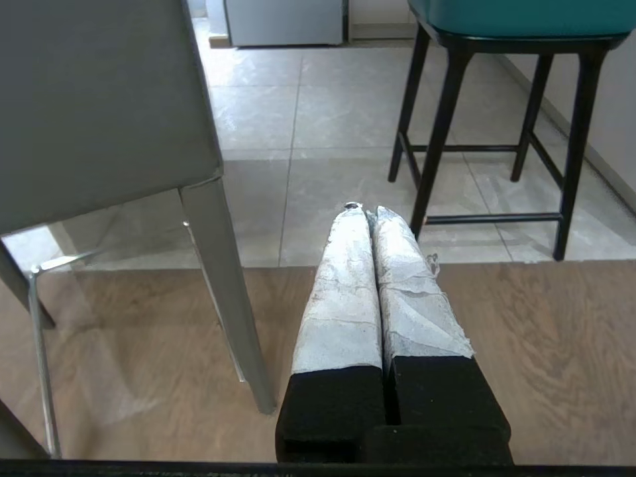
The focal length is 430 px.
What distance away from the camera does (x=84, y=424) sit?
0.831m

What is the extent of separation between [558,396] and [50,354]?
1064 millimetres

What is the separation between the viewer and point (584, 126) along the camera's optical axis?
897 mm

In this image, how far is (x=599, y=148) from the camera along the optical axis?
128.7cm

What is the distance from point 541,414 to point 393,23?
2.187 metres

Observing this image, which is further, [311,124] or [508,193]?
[311,124]

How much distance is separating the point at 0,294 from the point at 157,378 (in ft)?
1.700

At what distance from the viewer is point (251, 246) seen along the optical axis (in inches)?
46.67

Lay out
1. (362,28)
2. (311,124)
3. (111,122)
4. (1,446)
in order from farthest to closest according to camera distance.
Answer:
(362,28) → (311,124) → (1,446) → (111,122)

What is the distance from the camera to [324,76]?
6.804 feet

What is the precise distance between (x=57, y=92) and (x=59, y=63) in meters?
0.024

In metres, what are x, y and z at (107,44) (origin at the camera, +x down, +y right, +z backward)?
(-0.159, -0.171, -0.357)

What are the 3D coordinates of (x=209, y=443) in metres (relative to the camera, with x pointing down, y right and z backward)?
(0.379, -0.201, -0.794)

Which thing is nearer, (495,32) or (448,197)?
(495,32)

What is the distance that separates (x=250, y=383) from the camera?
75.0cm

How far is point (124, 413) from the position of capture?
2.767 ft

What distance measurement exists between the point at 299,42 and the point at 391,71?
1.938 ft

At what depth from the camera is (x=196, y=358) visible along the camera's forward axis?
931mm

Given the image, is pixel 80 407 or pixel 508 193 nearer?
pixel 80 407

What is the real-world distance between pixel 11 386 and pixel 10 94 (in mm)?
789

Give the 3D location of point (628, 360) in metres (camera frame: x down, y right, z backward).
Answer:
(0.256, 0.651, -0.874)

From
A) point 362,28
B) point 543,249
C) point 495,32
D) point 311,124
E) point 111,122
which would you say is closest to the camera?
point 111,122

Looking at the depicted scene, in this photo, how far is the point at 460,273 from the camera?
1.082m
